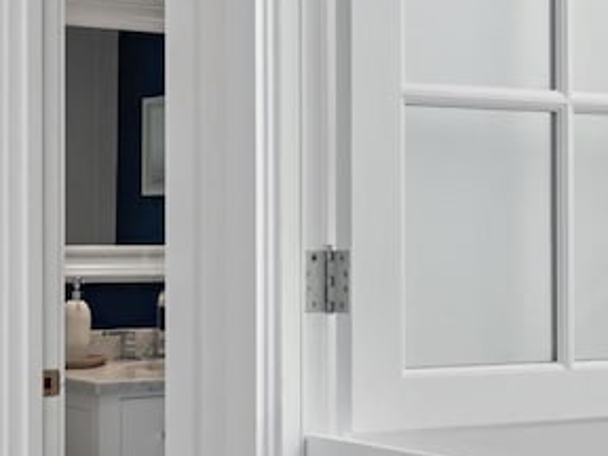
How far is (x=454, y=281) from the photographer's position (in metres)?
2.43

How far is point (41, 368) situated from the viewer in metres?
3.20

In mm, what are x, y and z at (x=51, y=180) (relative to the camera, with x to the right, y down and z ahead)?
(-535, -101, 3241)

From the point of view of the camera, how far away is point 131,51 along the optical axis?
15.8 ft

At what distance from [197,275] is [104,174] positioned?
2409 mm

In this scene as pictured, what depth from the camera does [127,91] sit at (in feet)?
15.7

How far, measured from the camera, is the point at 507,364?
2.46 meters

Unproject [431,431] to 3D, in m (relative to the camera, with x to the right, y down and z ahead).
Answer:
(0.20, 0.31, 2.39)

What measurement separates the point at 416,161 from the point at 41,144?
42.5 inches

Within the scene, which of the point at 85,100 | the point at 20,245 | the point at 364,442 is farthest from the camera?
the point at 85,100

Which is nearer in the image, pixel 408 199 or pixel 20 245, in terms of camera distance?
pixel 408 199

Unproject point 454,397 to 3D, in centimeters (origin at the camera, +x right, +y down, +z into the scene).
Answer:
(23, 26, 240)

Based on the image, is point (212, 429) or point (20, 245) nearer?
point (212, 429)

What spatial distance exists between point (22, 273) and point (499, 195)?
1.16 m

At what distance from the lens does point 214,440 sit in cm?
244

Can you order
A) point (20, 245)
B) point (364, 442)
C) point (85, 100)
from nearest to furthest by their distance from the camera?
point (364, 442)
point (20, 245)
point (85, 100)

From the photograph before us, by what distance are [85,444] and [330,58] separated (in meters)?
2.07

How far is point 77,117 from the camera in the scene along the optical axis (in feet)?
15.7

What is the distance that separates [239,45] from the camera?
2.39 m

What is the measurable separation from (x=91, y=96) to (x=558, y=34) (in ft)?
8.33

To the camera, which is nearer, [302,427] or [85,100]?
[302,427]

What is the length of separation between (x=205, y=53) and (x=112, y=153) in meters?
2.42

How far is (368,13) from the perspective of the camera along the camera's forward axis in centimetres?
236
